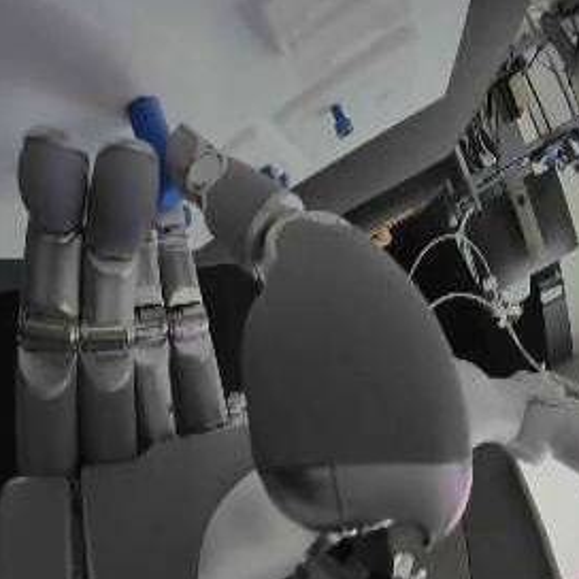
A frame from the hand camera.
quick check: the surface at [203, 86] or the surface at [130, 50] closer to cam?
The surface at [130, 50].
What's the depth of the surface at [324, 143] in this frame in m?
About 0.272 m.
From where this photo was taken, how far away is the surface at [392, 45] in m?
About 0.165 m.
